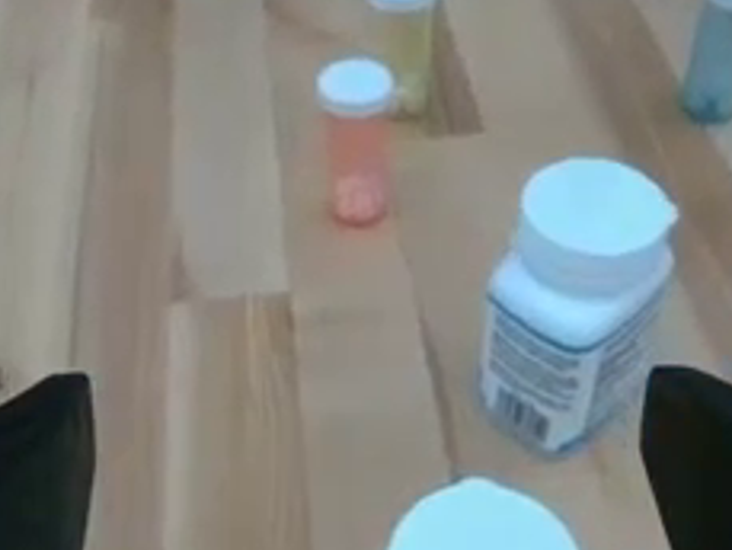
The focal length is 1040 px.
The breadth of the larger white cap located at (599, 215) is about 38 millimetres.
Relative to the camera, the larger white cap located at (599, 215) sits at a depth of 278 millimetres.
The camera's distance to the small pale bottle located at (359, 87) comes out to 362 millimetres.
